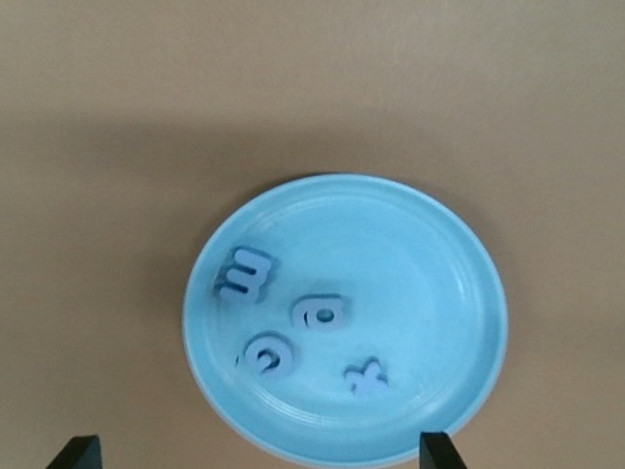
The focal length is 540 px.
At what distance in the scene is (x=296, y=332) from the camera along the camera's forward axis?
14.02 inches

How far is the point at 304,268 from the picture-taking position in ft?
1.128

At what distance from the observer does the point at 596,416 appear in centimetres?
36.3

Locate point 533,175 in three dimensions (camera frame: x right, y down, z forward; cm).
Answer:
(13.1, -3.5, 32.4)

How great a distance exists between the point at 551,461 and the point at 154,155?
33.8 centimetres

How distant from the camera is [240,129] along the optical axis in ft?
1.070

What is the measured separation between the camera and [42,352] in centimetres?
37.5

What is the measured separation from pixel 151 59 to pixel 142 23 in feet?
0.067

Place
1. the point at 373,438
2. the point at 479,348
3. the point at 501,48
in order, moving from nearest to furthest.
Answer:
the point at 501,48 → the point at 479,348 → the point at 373,438

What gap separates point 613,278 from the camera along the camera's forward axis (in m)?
0.337

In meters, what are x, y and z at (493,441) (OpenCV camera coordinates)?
(0.125, 0.144, 0.373)

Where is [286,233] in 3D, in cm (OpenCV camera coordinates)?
(-1.6, 0.0, 33.7)

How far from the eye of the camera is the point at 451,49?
0.308 m

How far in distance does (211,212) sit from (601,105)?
238mm

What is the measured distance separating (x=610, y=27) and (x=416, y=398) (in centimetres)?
24.8

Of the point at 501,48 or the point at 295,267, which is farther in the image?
the point at 295,267

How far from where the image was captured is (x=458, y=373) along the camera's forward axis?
1.137ft

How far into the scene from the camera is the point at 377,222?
0.331 meters

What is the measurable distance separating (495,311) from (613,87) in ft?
0.469

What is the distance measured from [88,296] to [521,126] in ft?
0.971

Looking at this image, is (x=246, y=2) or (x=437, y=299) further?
(x=437, y=299)

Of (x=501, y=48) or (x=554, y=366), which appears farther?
(x=554, y=366)

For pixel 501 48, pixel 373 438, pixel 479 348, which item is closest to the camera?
pixel 501 48
